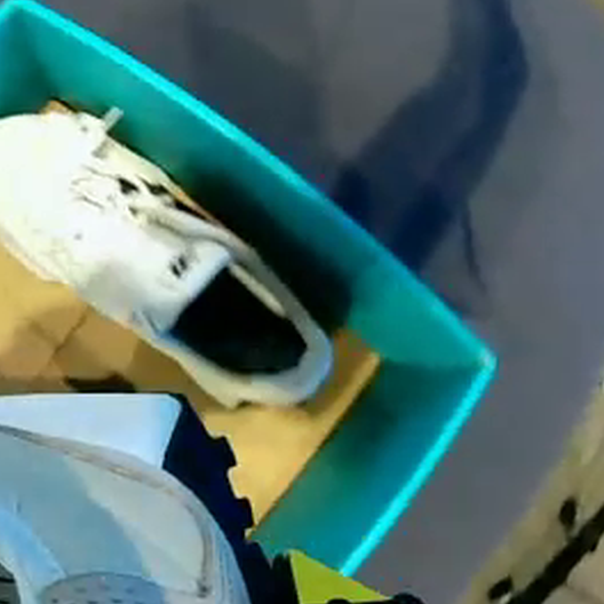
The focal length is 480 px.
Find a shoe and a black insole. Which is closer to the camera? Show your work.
Shoe: at (76, 207), depth ≈ 25.7 cm
Black insole: at (223, 323), depth ≈ 32.1 cm
Comparison: 25.7 < 32.1
Closer: shoe
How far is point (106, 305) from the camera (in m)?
0.269
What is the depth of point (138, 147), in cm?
32.4
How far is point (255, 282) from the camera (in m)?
0.300
